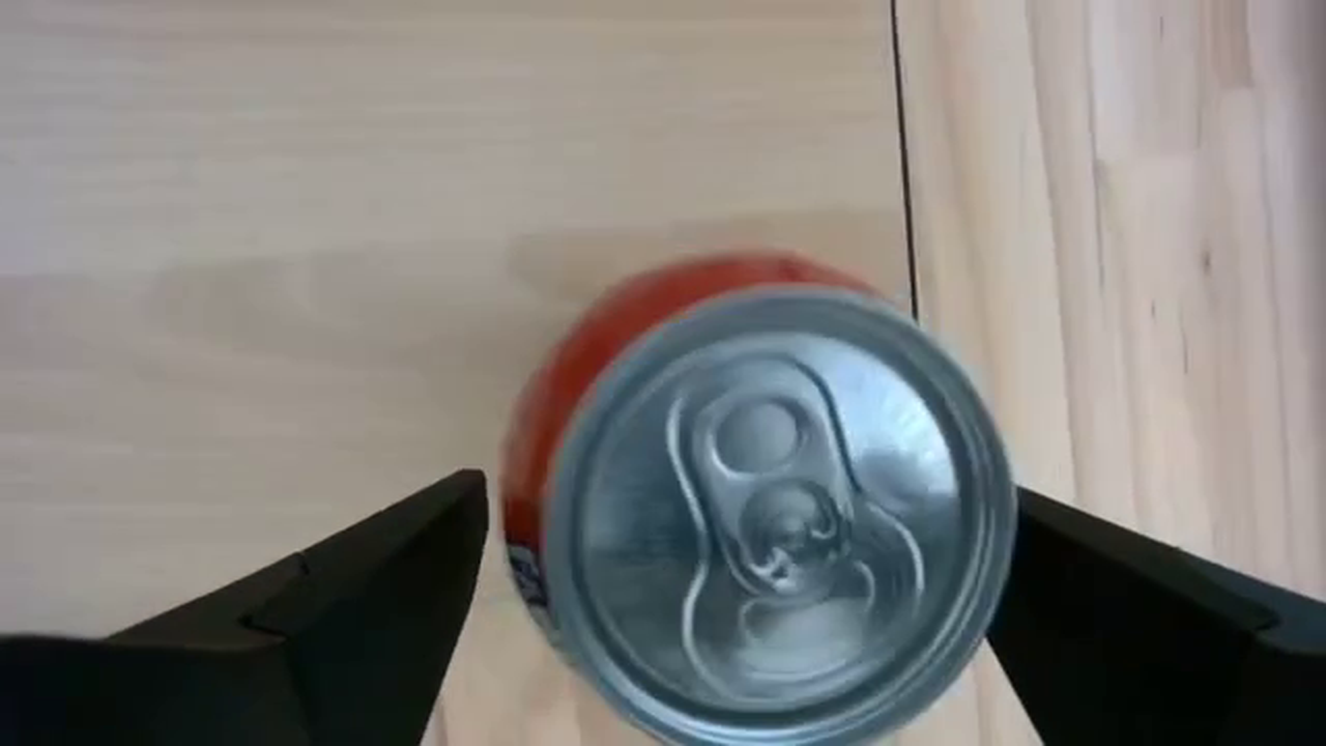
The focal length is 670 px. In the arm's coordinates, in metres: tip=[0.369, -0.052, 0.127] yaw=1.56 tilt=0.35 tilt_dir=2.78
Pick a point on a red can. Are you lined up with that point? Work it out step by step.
Red can: pixel (759, 494)
Spot straight below the gripper: (723, 491)
Gap right in the image ≈ -0.002 m
Gap up in the image ≈ 0.005 m
Image right, in the arm's axes = (cos(yaw), sin(yaw)) = (cos(1.56), sin(1.56)) = (0.011, 1.000)
Image up, in the arm's axes = (-sin(yaw), cos(yaw)) = (-1.000, 0.011)
Move = gap right × image right + gap up × image up = -0.002 × (0.011, 1.000) + 0.005 × (-1.000, 0.011) = (-0.005, -0.002) m
New position = tip + move = (0.369, -0.052) + (-0.005, -0.002) = (0.364, -0.054) m
Distance to move = √((-0.005)² + (-0.002)²) = 0.005 m
Lined up (within 0.02 m)? 0.005 < 0.02, so yes
